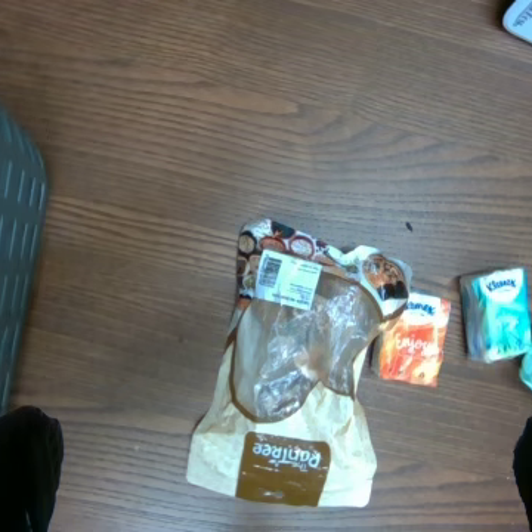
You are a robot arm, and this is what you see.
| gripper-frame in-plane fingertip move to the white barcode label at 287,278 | 0.2 cm to the right, then 10.2 cm down |
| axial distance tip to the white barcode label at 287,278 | 26.5 cm |
